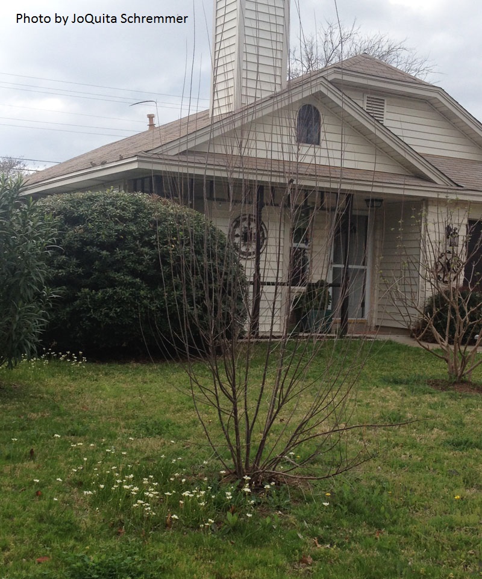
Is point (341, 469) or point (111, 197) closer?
point (341, 469)

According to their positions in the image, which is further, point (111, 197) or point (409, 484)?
point (111, 197)

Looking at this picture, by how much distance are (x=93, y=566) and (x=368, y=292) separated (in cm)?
1384

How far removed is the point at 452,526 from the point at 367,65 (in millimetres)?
15442

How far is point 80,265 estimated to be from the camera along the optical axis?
10.3 m

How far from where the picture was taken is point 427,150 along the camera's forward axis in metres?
17.2

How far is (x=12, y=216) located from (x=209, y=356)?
3.95 metres

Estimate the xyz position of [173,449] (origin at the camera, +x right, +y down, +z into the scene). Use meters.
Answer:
(-0.60, 1.42, 5.89)

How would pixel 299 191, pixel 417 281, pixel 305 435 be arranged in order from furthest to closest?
pixel 417 281
pixel 305 435
pixel 299 191

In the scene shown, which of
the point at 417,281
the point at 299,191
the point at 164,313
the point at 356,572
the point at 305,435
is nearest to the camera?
the point at 356,572

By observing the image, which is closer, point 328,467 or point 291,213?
point 291,213

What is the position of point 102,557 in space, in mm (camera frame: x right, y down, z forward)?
(-742, 1441, 3576)

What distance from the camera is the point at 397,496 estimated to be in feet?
16.4

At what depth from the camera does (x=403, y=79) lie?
658 inches

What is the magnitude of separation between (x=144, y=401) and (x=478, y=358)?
22.3 feet

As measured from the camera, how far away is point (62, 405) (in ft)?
24.4

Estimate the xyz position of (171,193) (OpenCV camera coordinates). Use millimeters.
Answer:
(-493, -681, 4719)

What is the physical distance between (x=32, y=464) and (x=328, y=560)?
2558 millimetres

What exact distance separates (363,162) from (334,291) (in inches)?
118

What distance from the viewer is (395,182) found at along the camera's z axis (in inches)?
532

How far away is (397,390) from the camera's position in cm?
902

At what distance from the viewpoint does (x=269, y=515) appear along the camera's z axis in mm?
4523

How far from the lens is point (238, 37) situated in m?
10.2
